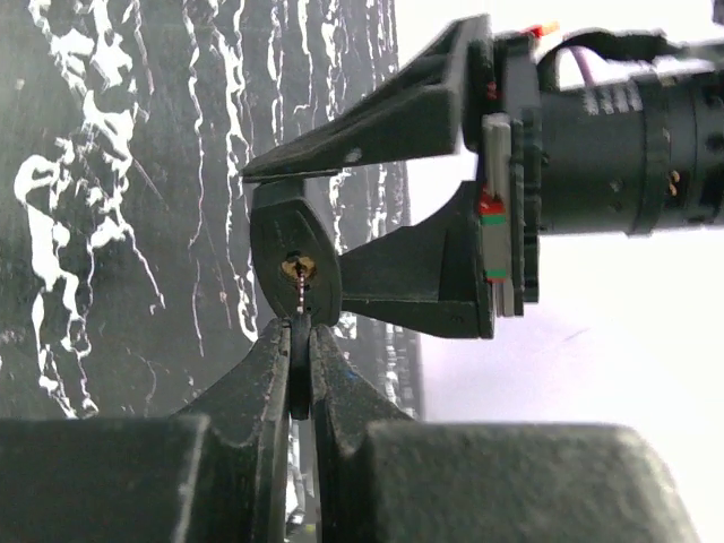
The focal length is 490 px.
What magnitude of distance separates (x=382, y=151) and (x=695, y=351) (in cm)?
55.7

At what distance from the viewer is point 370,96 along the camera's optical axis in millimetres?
196

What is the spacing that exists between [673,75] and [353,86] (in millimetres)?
386

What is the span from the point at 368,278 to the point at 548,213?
73 mm

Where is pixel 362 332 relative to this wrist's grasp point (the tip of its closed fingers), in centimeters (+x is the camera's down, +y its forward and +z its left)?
(4.0, 33.0, -1.9)

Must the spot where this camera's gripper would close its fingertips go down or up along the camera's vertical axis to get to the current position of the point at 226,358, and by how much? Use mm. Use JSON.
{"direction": "down", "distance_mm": 31}

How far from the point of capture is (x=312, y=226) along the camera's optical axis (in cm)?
16.5

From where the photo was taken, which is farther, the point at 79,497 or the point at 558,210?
the point at 558,210

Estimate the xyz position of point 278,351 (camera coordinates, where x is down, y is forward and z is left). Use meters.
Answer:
(0.019, 0.115, 0.020)

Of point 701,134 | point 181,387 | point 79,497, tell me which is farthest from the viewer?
point 181,387

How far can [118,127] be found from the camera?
218 millimetres

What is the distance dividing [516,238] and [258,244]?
3.48 inches

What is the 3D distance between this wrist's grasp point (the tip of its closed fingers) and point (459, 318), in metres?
0.07

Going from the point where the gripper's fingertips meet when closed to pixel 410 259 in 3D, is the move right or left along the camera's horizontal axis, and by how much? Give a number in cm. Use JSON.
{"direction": "right", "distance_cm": 3.9}

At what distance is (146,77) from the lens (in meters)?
0.24

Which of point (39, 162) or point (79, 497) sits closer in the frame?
point (79, 497)

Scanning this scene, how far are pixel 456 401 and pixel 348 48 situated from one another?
1.494 feet

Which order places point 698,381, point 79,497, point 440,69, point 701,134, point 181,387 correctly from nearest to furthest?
point 79,497, point 701,134, point 440,69, point 181,387, point 698,381

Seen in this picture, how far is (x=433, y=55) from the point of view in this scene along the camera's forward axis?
20.1 centimetres

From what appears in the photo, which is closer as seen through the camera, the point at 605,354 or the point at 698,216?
the point at 698,216

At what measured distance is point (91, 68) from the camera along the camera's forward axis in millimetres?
206

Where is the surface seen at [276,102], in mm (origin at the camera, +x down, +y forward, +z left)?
(-127, 363, 65)

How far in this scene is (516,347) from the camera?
2.098ft

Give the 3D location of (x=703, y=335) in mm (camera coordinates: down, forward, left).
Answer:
(70, 570, -368)

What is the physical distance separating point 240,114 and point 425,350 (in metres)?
0.45

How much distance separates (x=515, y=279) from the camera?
18.5cm

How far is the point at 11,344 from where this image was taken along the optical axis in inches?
6.38
